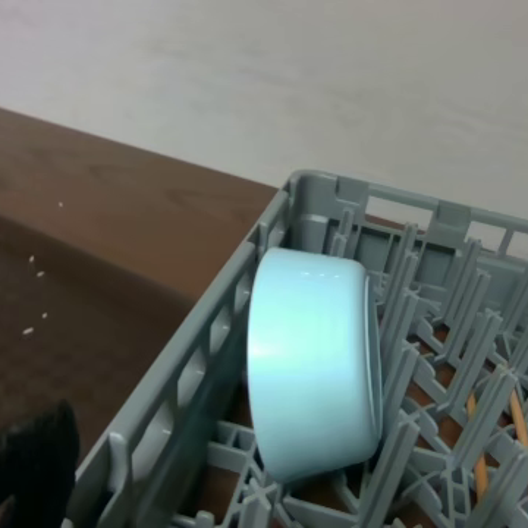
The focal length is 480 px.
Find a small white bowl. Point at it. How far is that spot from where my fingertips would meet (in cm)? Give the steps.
Where the fingertips would meet: pixel (318, 436), depth ≈ 9.5 cm
Small white bowl: pixel (316, 379), depth ≈ 20.3 cm
Forward = object depth − fingertip depth = 20.3 − 9.5 = 10.8 cm
Right of the fingertips ≈ -0.1 cm
Down from the fingertips ≈ 1.5 cm
Distance = √(forward² + right² + down²) = √(10.8² + (-0.1)² + 1.5²) = 10.9 cm
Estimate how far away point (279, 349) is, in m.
0.203
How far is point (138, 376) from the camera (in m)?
0.312
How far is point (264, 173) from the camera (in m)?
0.648
